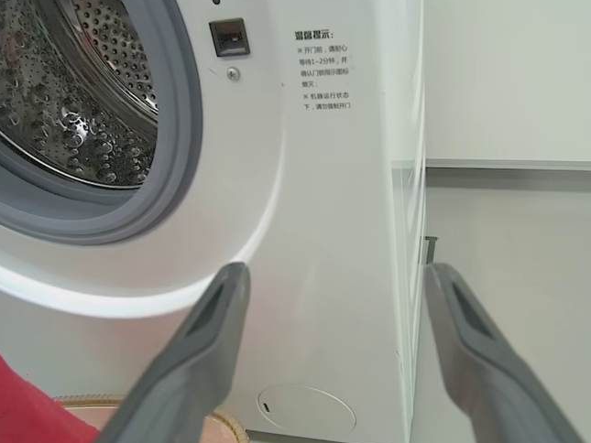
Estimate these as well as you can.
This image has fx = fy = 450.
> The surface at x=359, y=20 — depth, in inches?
9 in
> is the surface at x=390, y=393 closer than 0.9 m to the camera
yes
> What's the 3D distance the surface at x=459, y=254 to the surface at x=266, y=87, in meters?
0.58 m
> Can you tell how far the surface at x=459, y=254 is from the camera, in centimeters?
76 cm
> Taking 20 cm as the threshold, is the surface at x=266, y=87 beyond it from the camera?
yes
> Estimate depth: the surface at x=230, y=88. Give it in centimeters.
29 cm
